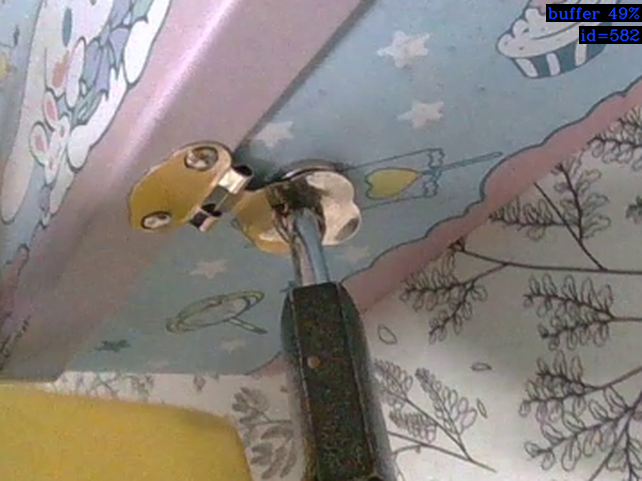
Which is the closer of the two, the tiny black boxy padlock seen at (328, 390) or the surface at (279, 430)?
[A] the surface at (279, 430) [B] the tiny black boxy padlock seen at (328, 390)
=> [B] the tiny black boxy padlock seen at (328, 390)
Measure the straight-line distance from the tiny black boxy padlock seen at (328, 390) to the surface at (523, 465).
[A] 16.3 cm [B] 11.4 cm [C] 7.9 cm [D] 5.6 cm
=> [D] 5.6 cm
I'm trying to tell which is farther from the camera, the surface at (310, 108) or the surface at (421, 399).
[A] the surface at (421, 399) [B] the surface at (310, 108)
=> [A] the surface at (421, 399)
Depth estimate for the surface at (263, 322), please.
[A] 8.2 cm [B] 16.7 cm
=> [B] 16.7 cm
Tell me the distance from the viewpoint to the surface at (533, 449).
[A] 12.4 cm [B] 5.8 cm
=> [A] 12.4 cm
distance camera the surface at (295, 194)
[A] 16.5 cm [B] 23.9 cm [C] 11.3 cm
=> [C] 11.3 cm
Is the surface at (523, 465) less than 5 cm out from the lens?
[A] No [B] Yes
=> [A] No
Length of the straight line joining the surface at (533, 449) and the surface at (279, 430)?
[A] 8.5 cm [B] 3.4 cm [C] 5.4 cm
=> [A] 8.5 cm
